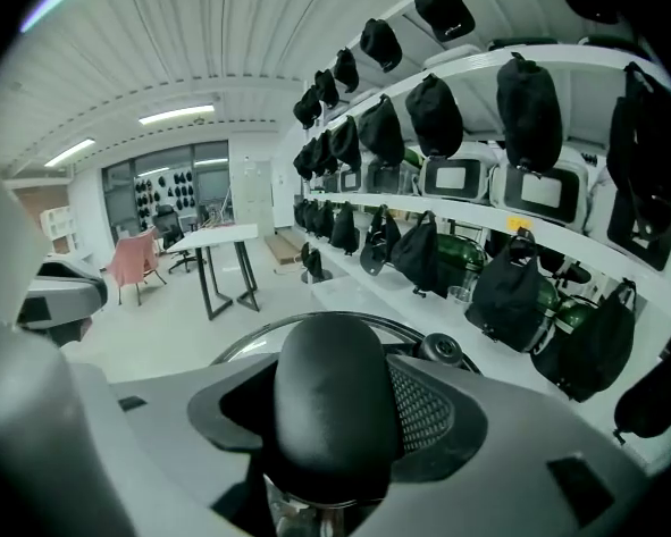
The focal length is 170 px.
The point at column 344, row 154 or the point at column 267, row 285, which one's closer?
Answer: the point at column 344, row 154
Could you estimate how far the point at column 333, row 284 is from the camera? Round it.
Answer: 171 centimeters
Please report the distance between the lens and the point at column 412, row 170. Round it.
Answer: 68 centimeters
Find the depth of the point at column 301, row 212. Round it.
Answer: 129 centimeters
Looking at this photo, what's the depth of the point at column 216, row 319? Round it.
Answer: 137 centimeters
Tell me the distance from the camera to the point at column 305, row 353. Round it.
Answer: 9 centimeters
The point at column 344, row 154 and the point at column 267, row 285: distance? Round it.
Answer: 175 centimeters
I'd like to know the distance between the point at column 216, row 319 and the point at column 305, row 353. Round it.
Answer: 174 centimeters
